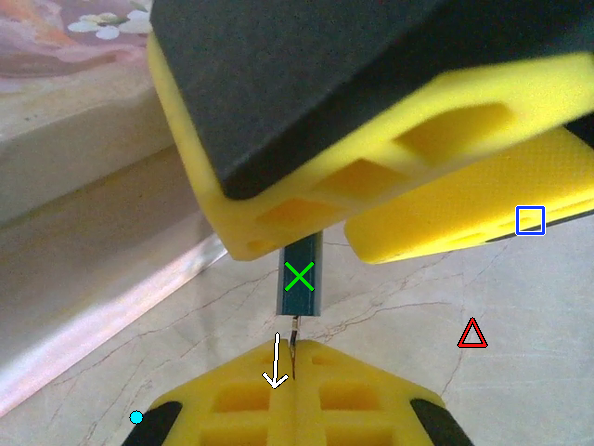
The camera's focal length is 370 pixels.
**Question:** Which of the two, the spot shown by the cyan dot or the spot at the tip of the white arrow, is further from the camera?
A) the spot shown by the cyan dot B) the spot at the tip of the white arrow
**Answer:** A)

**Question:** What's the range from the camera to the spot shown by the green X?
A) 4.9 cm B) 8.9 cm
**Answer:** B)

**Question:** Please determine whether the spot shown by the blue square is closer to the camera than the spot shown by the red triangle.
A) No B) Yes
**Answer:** B)

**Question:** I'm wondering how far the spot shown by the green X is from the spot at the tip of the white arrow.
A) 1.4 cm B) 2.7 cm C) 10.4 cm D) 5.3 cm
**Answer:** B)

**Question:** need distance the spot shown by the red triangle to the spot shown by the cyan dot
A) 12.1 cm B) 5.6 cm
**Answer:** A)

